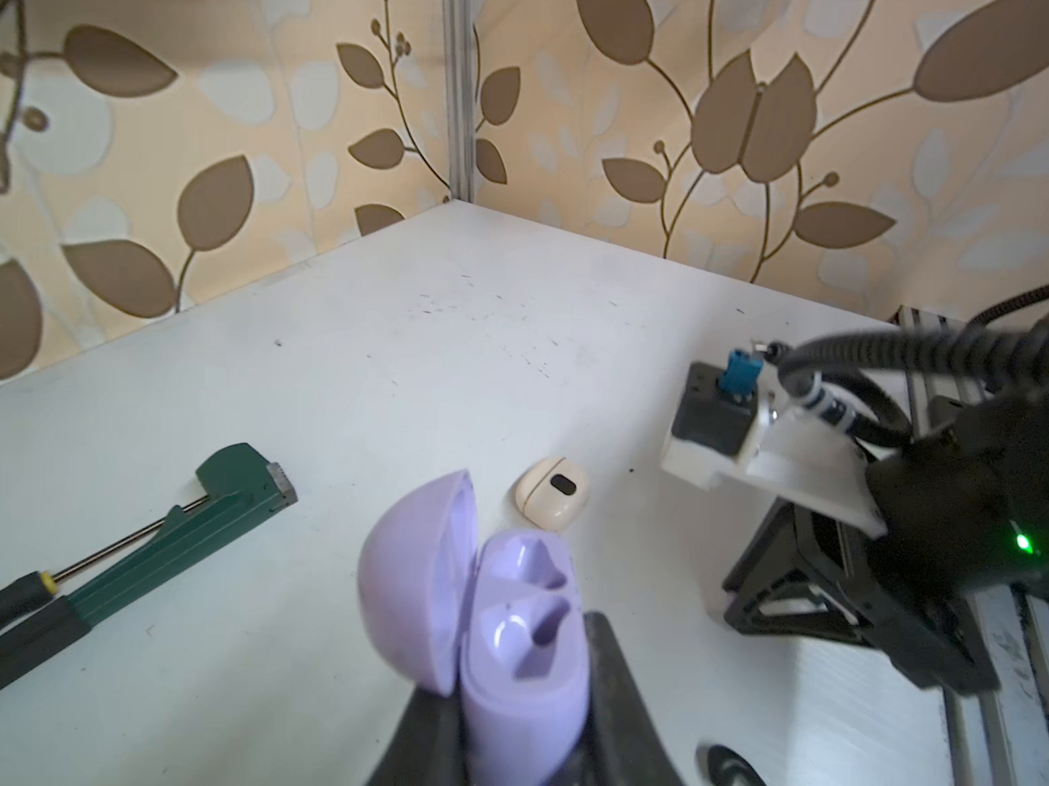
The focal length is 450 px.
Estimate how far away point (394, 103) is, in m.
0.68
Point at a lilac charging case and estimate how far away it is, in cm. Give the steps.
Location: (480, 622)
Opposite edges: (415, 681), (573, 567)
Span in pixels = sqrt((573 - 415)**2 + (681 - 567)**2) = 195 px
Physical span ~ 3.2 cm
Depth = focal length * physical span / span in pixels = 450 * 3.2 / 195 = 7.4 cm
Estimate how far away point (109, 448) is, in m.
0.34
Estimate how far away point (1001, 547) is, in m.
0.16
